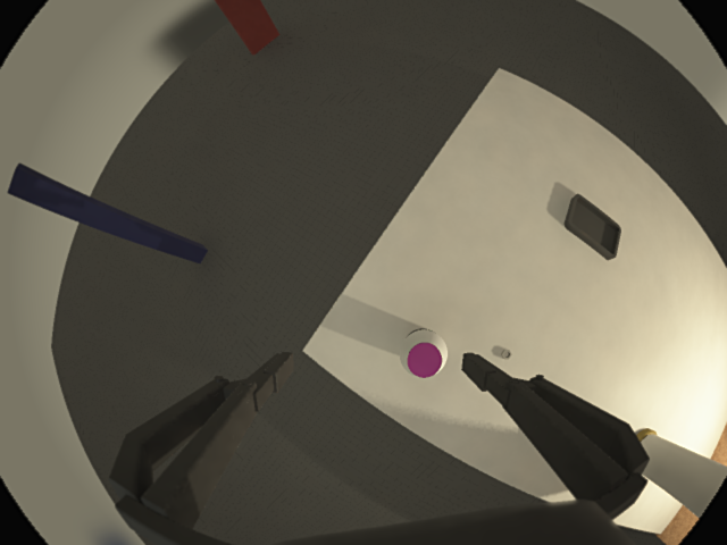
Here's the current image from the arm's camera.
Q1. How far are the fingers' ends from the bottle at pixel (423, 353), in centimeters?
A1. 7.1

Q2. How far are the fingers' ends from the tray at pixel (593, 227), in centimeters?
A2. 43.1

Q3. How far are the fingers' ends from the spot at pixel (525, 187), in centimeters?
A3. 38.0

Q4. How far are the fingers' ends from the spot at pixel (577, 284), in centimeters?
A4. 36.2

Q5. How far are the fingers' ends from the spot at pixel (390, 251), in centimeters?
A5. 24.7

